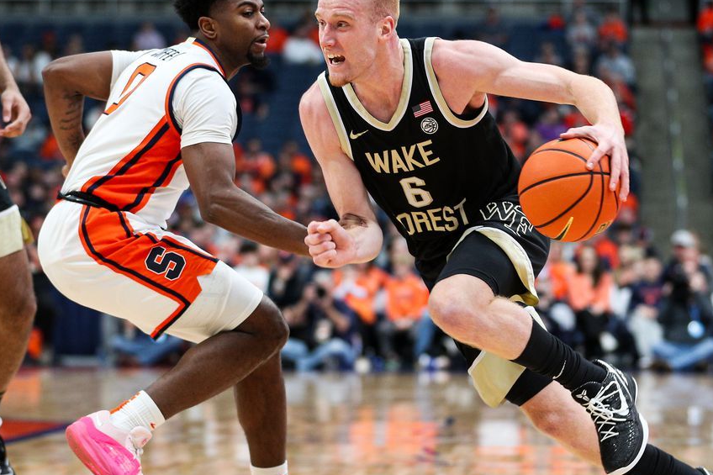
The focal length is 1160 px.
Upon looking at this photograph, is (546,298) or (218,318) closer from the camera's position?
(218,318)

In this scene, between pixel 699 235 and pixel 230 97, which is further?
pixel 699 235

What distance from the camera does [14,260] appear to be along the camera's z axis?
444 cm

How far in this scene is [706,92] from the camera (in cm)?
1828

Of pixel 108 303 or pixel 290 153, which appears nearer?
pixel 108 303

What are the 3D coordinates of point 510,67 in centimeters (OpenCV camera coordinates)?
(51, -56, 386)

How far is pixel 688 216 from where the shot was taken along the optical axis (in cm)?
1638

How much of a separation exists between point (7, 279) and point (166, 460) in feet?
5.77

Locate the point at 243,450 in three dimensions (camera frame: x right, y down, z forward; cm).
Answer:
(-60, 113, 616)

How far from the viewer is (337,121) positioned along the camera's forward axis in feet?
13.6

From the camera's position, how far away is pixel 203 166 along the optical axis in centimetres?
358

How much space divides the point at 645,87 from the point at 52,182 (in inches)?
386

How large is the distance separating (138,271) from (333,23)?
105cm

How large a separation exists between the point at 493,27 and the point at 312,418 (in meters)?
11.8

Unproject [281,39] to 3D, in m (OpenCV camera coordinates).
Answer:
(-1.24, -3.27, 19.23)

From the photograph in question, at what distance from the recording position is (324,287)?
12.5 m

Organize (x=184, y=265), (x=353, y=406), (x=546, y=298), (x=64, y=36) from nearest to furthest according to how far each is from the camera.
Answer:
(x=184, y=265)
(x=353, y=406)
(x=546, y=298)
(x=64, y=36)

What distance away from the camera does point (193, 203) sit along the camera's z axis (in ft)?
47.7

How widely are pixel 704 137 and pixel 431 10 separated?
5.11 metres

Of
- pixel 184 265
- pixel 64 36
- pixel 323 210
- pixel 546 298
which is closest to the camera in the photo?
pixel 184 265

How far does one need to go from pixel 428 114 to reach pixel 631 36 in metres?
17.1

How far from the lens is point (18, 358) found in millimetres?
4578

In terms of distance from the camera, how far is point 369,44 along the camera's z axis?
392 cm
